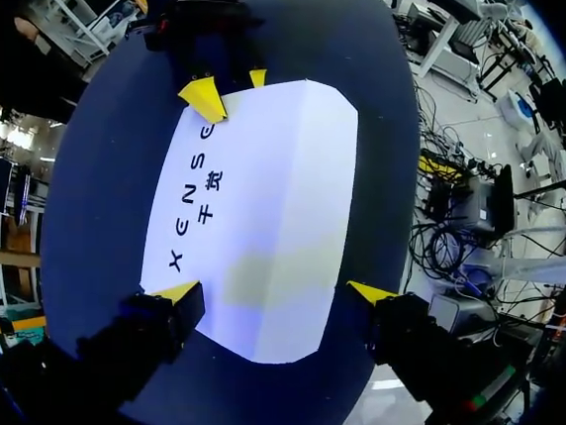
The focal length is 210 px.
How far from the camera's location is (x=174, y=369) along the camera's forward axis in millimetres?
184

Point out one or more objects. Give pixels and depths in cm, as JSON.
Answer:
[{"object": "box", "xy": [264, 215], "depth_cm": 11.6}]

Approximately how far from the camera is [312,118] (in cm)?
12.0

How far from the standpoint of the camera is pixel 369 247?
19.2 cm

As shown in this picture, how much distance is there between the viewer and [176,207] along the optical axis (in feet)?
0.494

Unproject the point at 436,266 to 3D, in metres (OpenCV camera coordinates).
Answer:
(0.719, 0.254, 0.756)

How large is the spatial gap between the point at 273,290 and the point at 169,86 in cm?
30.4

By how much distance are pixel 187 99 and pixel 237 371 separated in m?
0.271

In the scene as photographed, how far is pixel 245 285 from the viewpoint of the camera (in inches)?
4.43

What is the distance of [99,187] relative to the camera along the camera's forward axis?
0.221m

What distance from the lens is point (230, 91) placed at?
22.1 cm

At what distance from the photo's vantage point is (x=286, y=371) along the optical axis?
0.586 ft

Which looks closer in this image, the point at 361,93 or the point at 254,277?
the point at 254,277

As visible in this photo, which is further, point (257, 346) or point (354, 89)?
point (354, 89)

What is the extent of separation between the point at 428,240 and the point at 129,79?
1169mm

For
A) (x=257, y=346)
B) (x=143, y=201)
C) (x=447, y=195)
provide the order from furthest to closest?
(x=447, y=195) > (x=143, y=201) > (x=257, y=346)

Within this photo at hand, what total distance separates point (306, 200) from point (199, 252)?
78 millimetres

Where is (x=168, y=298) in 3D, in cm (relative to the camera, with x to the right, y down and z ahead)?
(-4.8, 3.7, 7.4)
